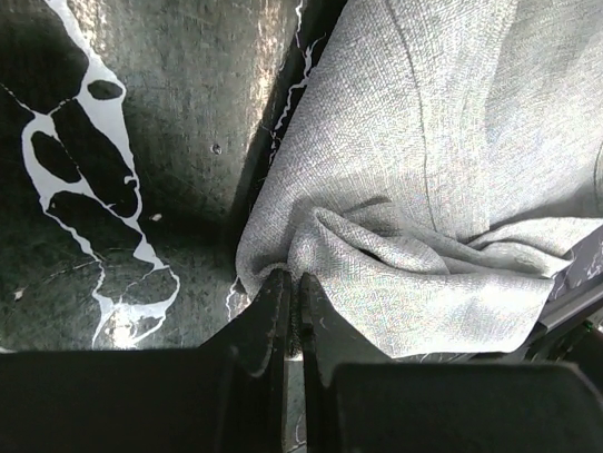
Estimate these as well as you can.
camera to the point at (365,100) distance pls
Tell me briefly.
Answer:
Roughly 0.136 m.
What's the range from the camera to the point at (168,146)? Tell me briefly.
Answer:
0.116 m.
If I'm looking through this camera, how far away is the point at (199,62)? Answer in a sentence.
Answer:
It's about 0.110 m away.
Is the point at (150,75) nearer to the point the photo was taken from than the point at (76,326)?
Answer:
Yes
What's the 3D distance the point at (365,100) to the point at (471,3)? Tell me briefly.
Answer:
Roughly 0.044 m.
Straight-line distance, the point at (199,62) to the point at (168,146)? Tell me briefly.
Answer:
Looks like 0.023 m.
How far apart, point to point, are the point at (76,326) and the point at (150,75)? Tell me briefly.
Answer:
Roughly 0.075 m in a straight line.
